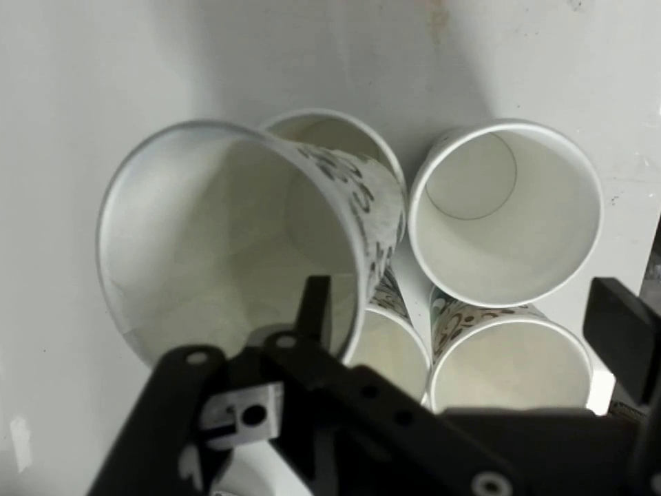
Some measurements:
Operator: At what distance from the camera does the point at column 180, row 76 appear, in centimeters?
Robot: 35.2cm
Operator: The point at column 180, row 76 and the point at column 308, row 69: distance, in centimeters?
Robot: 8.9cm
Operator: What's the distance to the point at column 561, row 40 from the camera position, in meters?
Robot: 0.315m
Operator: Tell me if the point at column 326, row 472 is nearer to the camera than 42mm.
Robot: no
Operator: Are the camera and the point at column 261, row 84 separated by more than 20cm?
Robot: yes
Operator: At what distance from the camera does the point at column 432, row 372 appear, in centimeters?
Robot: 27.0cm
